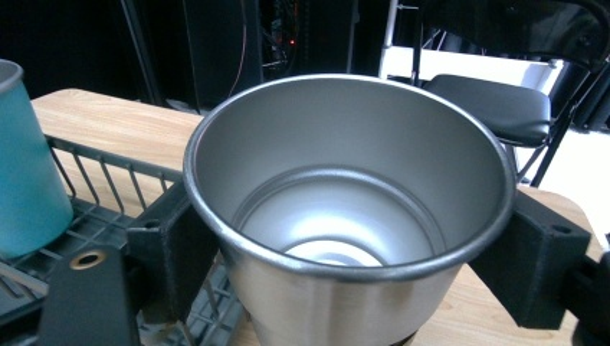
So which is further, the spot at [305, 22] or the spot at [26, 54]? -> The spot at [305, 22] is more distant.
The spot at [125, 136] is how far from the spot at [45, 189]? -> 25.1 cm
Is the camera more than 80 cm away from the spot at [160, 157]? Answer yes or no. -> no
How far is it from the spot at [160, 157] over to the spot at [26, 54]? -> Straight line: 110.8 cm.
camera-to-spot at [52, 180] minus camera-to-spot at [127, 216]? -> Looks like -4.3 cm.
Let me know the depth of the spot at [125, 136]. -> The camera is 43.7 cm from the spot at [125, 136].
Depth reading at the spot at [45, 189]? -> Approximately 20.7 cm.
